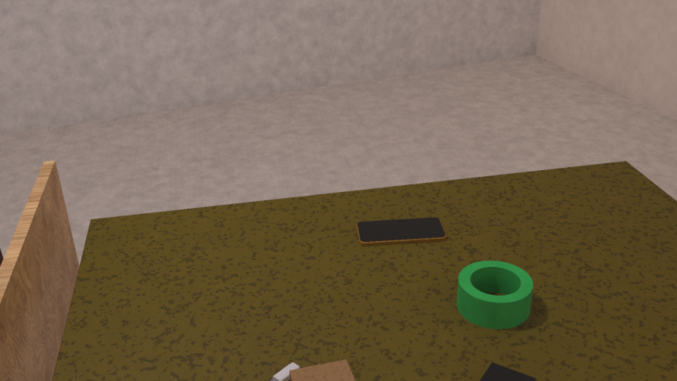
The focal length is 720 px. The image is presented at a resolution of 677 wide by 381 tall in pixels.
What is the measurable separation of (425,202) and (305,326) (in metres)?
0.44

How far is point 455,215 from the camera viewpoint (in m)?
1.38

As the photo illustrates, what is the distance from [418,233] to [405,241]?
1.25 inches

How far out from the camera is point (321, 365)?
941 mm

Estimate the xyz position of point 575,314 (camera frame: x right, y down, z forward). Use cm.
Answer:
(36.0, 18.8, 110.0)

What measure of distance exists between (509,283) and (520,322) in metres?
0.07

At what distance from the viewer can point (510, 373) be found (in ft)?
3.13

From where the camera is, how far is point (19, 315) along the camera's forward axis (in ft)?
3.37

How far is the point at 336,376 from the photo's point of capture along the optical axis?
92.2 centimetres

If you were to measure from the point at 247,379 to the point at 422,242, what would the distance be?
0.44m

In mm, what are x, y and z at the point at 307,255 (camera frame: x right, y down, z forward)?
(-55, 114, 1264)

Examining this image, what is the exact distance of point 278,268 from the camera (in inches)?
48.45

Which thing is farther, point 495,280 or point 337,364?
point 495,280

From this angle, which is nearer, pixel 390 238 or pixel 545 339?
pixel 545 339

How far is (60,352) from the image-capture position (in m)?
1.05

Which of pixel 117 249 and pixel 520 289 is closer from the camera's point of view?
pixel 520 289

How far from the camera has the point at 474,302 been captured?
107.0cm
